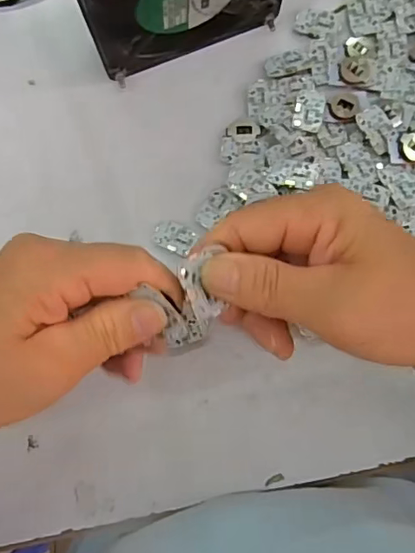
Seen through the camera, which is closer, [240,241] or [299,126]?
[240,241]

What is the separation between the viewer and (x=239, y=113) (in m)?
0.339

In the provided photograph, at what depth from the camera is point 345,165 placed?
0.328 meters

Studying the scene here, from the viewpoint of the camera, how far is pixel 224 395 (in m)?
0.329

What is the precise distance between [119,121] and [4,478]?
24.9 cm

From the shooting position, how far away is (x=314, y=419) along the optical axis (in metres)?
0.329

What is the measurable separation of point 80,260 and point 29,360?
4.3 centimetres

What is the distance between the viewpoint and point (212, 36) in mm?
339

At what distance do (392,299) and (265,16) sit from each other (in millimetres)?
228

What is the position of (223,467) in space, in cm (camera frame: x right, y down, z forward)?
(0.9, 12.0, 32.5)

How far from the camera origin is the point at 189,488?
323 mm

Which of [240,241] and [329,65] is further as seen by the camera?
[329,65]

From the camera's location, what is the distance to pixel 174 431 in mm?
325

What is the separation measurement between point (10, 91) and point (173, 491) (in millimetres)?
290

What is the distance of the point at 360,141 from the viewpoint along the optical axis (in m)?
0.331

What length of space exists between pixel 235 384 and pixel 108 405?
8.3cm

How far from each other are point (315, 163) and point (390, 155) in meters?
0.044

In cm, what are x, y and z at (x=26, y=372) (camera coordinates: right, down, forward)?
(-6.9, 3.6, 18.7)

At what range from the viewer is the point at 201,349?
32.9cm

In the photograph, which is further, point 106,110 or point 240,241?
point 106,110

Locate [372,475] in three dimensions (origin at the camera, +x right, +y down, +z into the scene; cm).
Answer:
(9.9, 12.2, 32.8)
